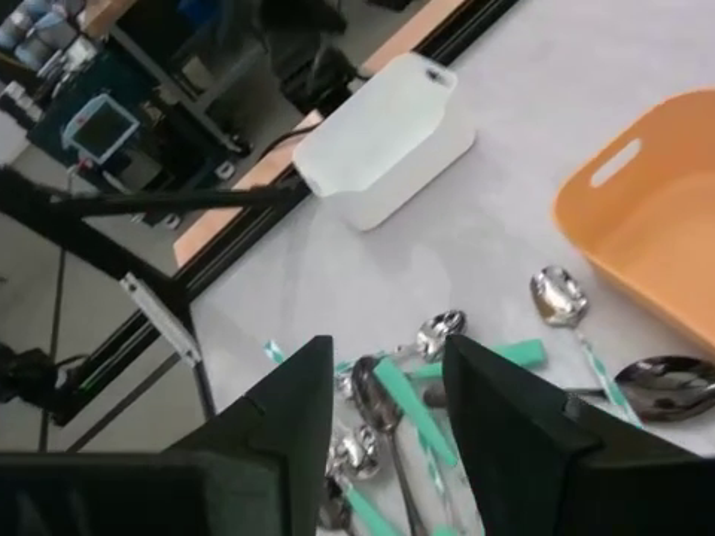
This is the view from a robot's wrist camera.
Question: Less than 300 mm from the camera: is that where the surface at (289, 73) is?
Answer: no

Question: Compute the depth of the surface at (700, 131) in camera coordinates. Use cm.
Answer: 36.4

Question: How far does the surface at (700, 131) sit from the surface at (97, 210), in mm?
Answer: 611

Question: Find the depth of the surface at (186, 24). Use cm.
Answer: 280.9

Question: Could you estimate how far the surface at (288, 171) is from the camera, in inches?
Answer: 28.4

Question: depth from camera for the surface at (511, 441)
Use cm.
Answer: 7.3

